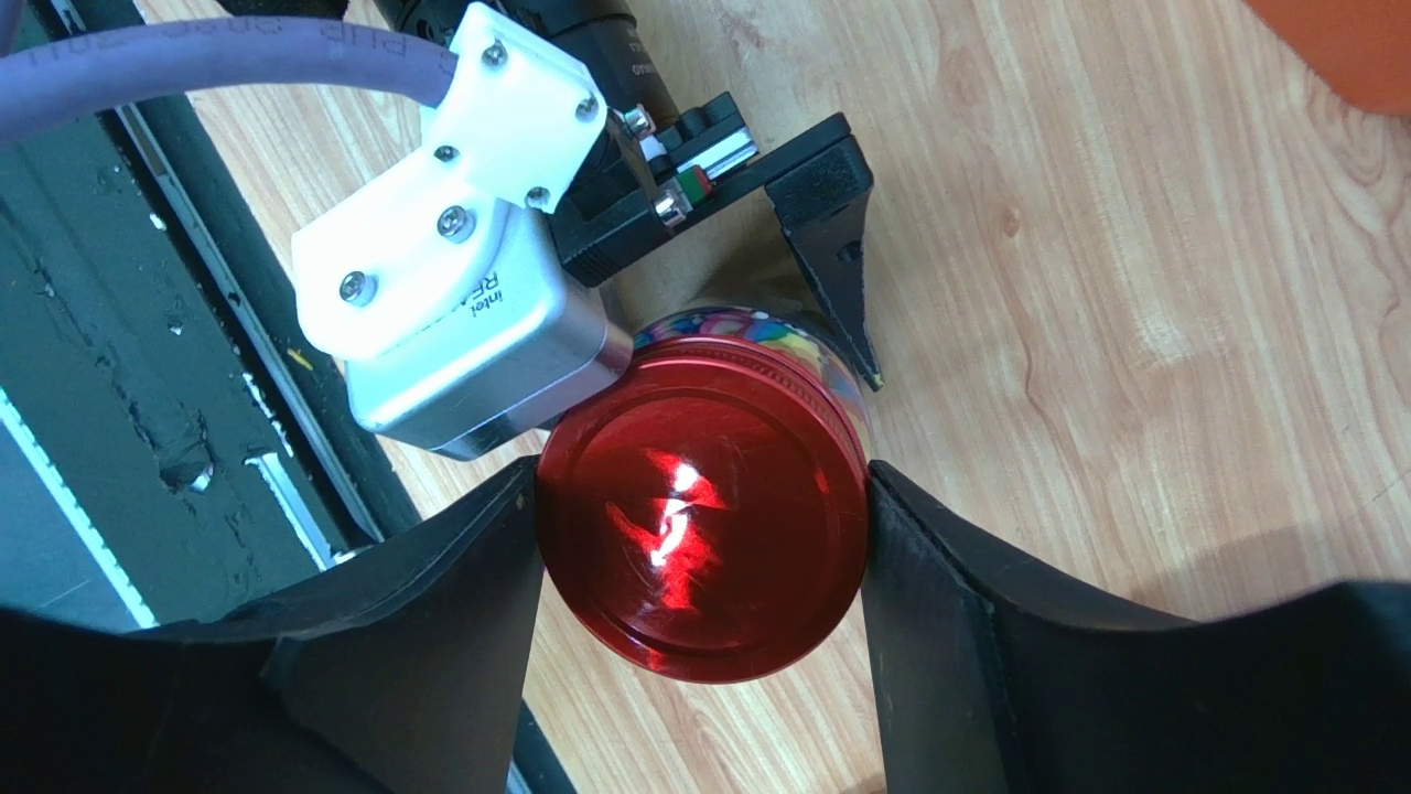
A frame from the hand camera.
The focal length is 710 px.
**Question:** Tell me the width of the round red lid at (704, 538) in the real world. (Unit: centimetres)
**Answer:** About 6.7 centimetres

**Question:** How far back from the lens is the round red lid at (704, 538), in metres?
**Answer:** About 0.130 metres

